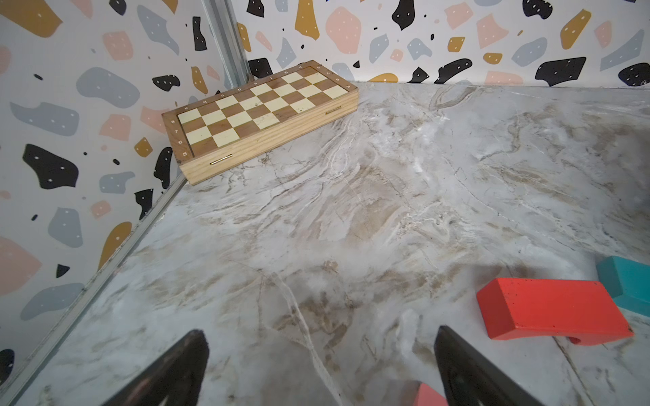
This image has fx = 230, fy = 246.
> Am I to the right of the wooden chessboard at pixel [260, 116], meaning I should slide left?
Yes.
> Is the red arch block at pixel [548, 313] to the gripper's left or to its right?
Right.
> How much higher or lower than the tool line is the wooden chessboard at pixel [260, 116], as seen by the wrist camera? No need to be exact.
Up by 2 inches.
